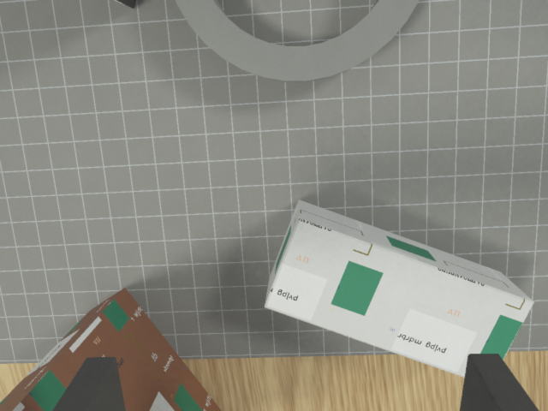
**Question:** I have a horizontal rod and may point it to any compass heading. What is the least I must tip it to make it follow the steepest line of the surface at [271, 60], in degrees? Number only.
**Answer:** 0

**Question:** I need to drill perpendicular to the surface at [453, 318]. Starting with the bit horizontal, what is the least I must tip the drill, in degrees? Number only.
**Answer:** 90

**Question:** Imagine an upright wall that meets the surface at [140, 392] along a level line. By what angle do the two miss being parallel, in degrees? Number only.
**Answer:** 0

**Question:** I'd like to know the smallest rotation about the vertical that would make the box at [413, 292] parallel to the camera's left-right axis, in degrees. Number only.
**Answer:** 19

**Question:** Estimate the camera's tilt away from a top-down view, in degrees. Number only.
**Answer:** 14

